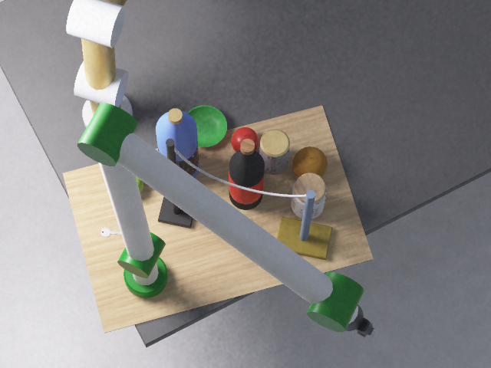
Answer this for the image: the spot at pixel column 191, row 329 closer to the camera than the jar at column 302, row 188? nope
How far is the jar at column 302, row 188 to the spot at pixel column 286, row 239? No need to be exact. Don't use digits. fourteen centimetres
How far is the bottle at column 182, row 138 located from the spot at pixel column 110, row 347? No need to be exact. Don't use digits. one hundred three centimetres
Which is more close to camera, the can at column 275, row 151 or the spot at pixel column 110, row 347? the can at column 275, row 151
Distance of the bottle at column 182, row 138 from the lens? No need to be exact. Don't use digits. two hundred ninety-eight centimetres
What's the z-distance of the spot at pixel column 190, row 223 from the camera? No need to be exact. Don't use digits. three hundred seventeen centimetres
